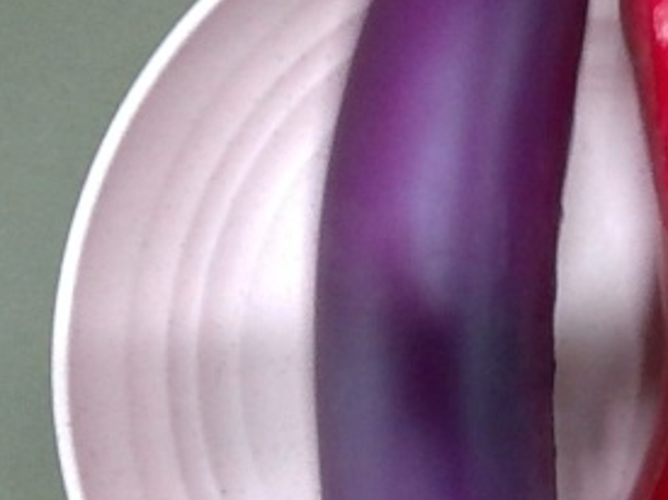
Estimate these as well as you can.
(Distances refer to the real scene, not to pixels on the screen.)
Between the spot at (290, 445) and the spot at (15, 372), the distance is 0.06 meters.
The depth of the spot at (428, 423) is 0.14 meters.
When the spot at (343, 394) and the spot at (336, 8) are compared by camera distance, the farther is the spot at (336, 8).
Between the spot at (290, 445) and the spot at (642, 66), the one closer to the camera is the spot at (642, 66).
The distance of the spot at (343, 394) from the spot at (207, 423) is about 0.06 meters.
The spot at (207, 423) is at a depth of 0.19 meters.
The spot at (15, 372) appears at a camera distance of 0.21 meters.
